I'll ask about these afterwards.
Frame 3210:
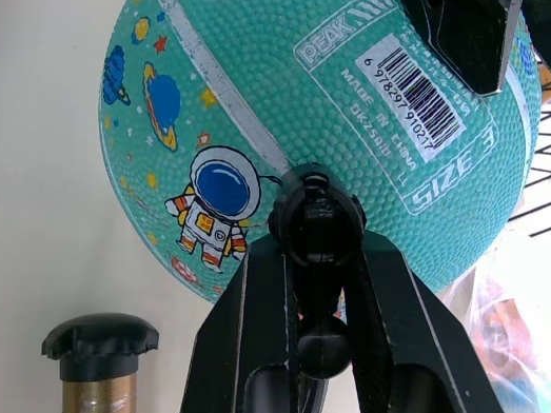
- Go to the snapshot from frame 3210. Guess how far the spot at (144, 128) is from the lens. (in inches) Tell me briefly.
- Close to 4.5 inches.
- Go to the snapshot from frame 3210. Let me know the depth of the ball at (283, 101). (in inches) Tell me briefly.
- Around 3.7 inches.
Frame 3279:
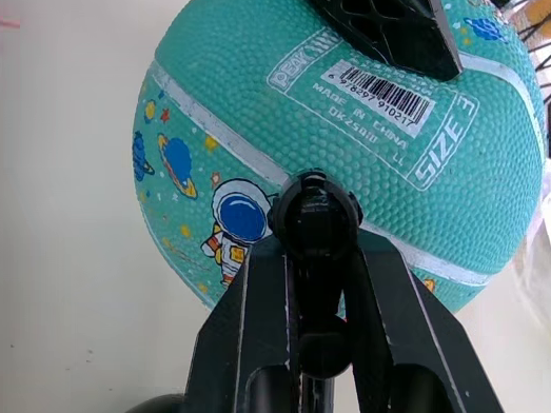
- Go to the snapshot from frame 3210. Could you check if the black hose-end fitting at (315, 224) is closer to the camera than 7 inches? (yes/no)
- yes
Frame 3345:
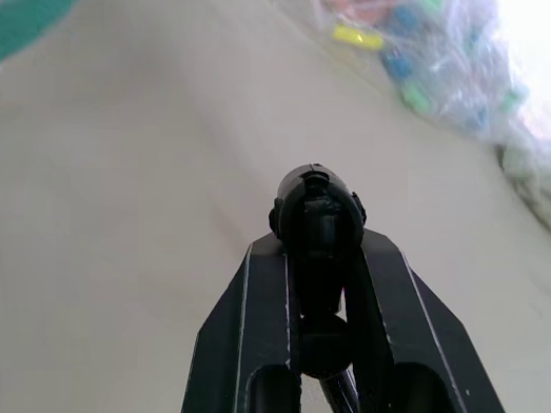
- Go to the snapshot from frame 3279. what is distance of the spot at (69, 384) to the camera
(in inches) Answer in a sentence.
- It's roughly 7.1 inches from the lens.
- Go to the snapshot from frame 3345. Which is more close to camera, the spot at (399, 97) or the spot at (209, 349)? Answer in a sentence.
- Pretty sure it's the spot at (209, 349).
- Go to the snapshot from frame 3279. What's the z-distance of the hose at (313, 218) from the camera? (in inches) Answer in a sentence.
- The depth is 3.2 inches.
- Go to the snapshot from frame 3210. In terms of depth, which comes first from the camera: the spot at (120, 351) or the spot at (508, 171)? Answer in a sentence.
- The closer one is the spot at (508, 171).
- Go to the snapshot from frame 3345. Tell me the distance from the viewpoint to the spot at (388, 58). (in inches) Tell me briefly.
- Roughly 15.5 inches from the viewpoint.
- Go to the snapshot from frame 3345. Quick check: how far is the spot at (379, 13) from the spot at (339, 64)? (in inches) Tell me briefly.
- roughly 3.9 inches
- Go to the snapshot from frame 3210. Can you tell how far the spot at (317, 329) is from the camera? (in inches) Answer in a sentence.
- That's 3.4 inches.
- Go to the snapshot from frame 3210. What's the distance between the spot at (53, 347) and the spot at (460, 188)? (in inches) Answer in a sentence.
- It's about 6.5 inches.
